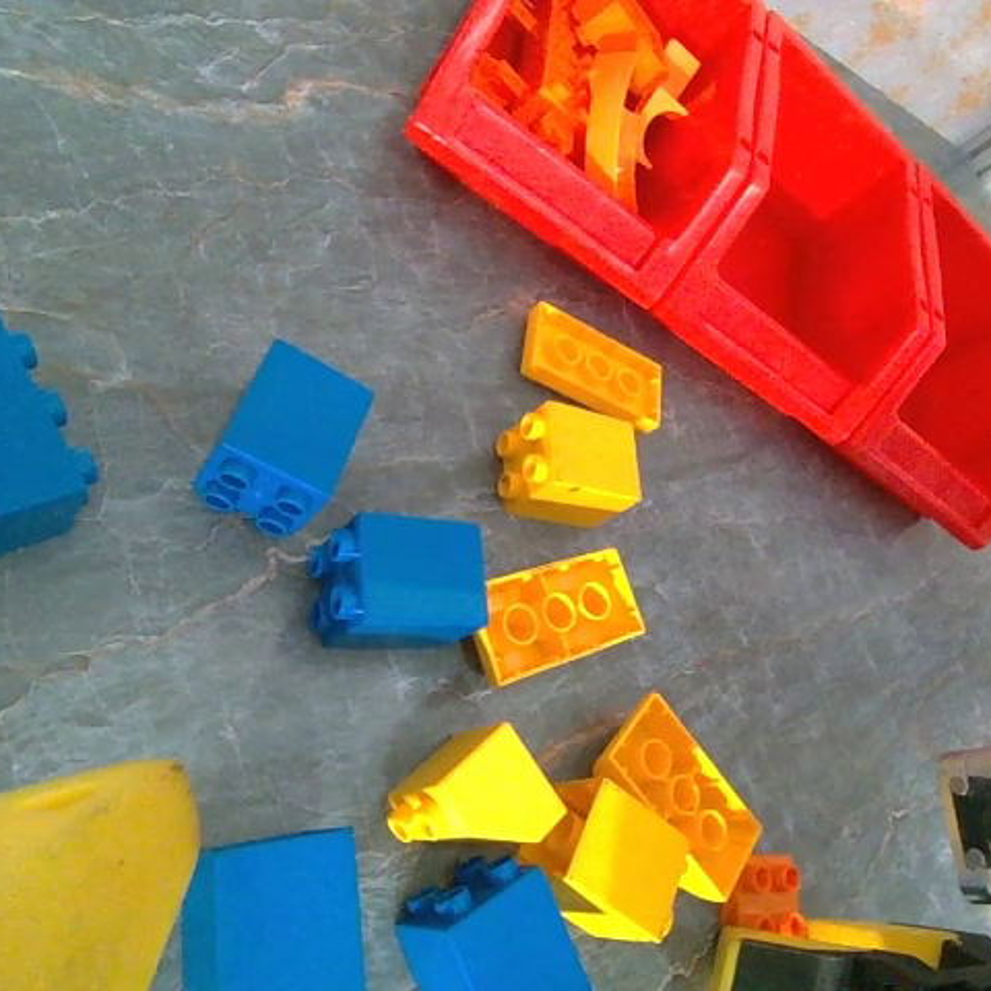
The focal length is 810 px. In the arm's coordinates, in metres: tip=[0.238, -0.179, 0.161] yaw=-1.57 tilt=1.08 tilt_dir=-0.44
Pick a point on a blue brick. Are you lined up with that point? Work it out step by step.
Blue brick: at (281, 455)
Going straight down, the gripper lands at: (250, 850)
Error right in the picture ~ -0.010 m (as if seen from straight overhead; perspective puts the point's pixel right of the landing spot)
Error up in the picture ~ 0.096 m
Picture right, in the arm's axes = (cos(yaw), sin(yaw)) = (cos(-1.57), sin(-1.57)) = (0.001, -1.000)
Picture up, in the arm's axes = (-sin(yaw), cos(yaw)) = (1.000, 0.001)
Move = error right * picture right + error up * picture up = -0.010 * (0.001, -1.000) + 0.096 * (1.000, 0.001) = (0.096, 0.010) m
New position = tip + move = (0.238, -0.179) + (0.096, 0.010) = (0.334, -0.169) m
Distance to move = sqrt(0.096**2 + 0.010**2) = 0.097 m
Lined up (within 0.02 m)? 0.097 >= 0.02, so no
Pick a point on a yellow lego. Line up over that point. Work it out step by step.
Yellow lego: at (566, 610)
Going straight down, the gripper lands at: (250, 850)
Error right in the picture ~ 0.092 m
Error up in the picture ~ 0.077 m
Picture right, in the arm's axes = (cos(yaw), sin(yaw)) = (cos(-1.57), sin(-1.57)) = (0.001, -1.000)
Picture up, in the arm's axes = (-sin(yaw), cos(yaw)) = (1.000, 0.001)
Move = error right * picture right + error up * picture up = 0.092 * (0.001, -1.000) + 0.077 * (1.000, 0.001) = (0.077, -0.092) m
New position = tip + move = (0.238, -0.179) + (0.077, -0.092) = (0.315, -0.271) m
Distance to move = sqrt(0.077**2 + (-0.092)**2) = 0.120 m
Already lined up (within 0.02 m)? 0.120 >= 0.02, so no
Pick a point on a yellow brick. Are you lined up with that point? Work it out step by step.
Yellow brick: at (570, 356)
Going straight down, the gripper lands at: (250, 850)
Error right in the picture ~ 0.099 m
Error up in the picture ~ 0.189 m
Picture right, in the arm's axes = (cos(yaw), sin(yaw)) = (cos(-1.57), sin(-1.57)) = (0.001, -1.000)
Picture up, in the arm's axes = (-sin(yaw), cos(yaw)) = (1.000, 0.001)
Move = error right * picture right + error up * picture up = 0.099 * (0.001, -1.000) + 0.189 * (1.000, 0.001) = (0.189, -0.099) m
New position = tip + move = (0.238, -0.179) + (0.189, -0.099) = (0.427, -0.278) m
Distance to move = sqrt(0.189**2 + (-0.099)**2) = 0.213 m
Lined up (within 0.02 m)? 0.213 >= 0.02, so no
